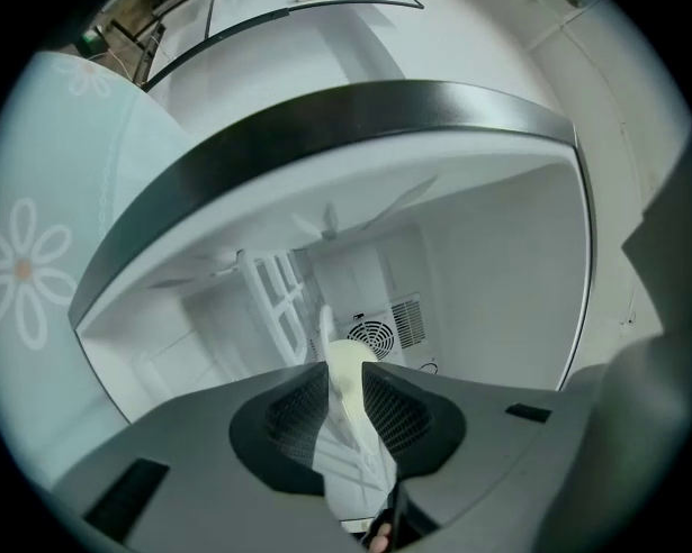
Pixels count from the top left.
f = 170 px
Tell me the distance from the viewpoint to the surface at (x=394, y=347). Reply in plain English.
The surface at (x=394, y=347) lies at roughly 27.1 cm from the camera.
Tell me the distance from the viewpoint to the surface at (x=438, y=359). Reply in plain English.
The surface at (x=438, y=359) lies at roughly 27.9 cm from the camera.
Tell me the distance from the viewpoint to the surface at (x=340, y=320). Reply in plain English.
The surface at (x=340, y=320) lies at roughly 25.8 cm from the camera.
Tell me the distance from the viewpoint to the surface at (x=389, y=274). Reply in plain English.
The surface at (x=389, y=274) lies at roughly 24.8 cm from the camera.
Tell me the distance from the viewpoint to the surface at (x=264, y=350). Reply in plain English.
The surface at (x=264, y=350) lies at roughly 26.6 cm from the camera.
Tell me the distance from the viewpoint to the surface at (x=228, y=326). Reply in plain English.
The surface at (x=228, y=326) lies at roughly 25.2 cm from the camera.
